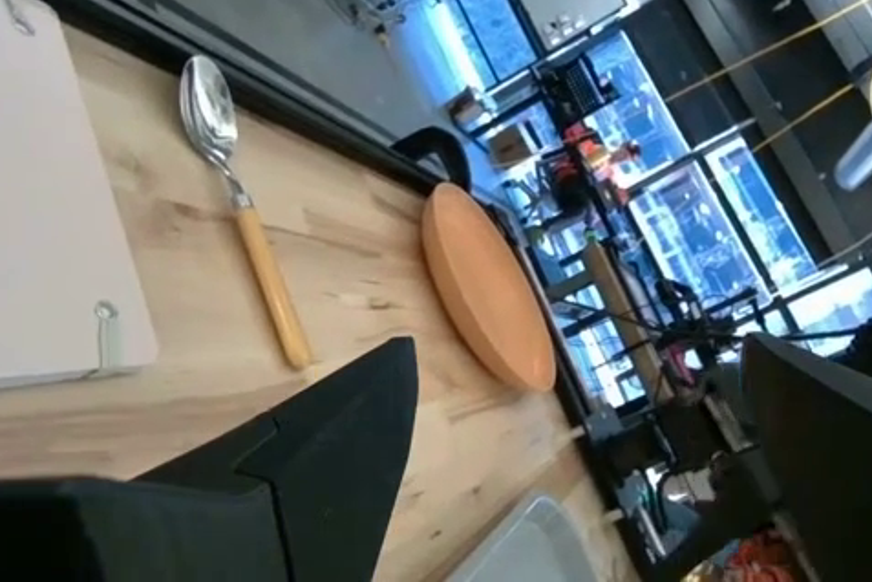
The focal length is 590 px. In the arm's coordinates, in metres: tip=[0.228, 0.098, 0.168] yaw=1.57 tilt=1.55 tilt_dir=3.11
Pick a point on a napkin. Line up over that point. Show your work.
Napkin: at (17, 215)
Spot straight below the gripper: below the image
Error right in the image: about -0.089 m
Error up in the image: about 0.109 m
Image right, in the arm's axes = (cos(yaw), sin(yaw)) = (cos(1.57), sin(1.57)) = (0.001, 1.000)
Image up, in the arm's axes = (-sin(yaw), cos(yaw)) = (-1.000, 0.001)
Move = error right * image right + error up * image up = -0.089 * (0.001, 1.000) + 0.109 * (-1.000, 0.001) = (-0.109, -0.089) m
New position = tip + move = (0.228, 0.098) + (-0.109, -0.089) = (0.119, 0.009) m
Length of the move = sqrt((-0.109)^2 + (-0.089)^2) = 0.141 m
Lined up before moving (within 0.02 m)? 0.141 >= 0.02, so no
